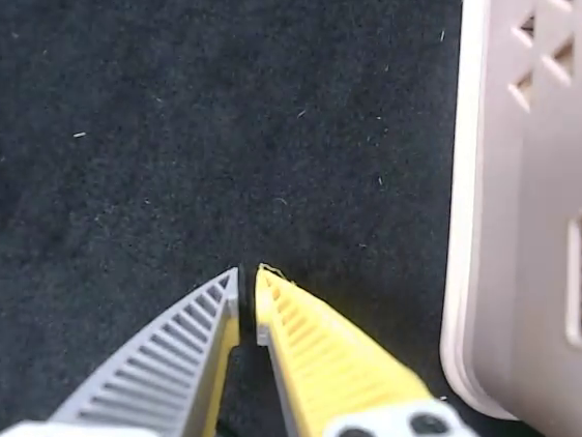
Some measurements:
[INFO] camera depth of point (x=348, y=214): 15.0 cm
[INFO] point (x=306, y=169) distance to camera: 15.1 cm
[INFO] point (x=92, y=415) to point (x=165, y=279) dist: 7.1 cm
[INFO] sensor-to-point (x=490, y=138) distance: 14.1 cm
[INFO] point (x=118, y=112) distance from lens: 15.2 cm
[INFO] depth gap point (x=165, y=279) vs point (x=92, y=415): 6.9 cm
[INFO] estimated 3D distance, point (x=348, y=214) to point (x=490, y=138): 4.8 cm
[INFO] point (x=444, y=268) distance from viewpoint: 14.8 cm
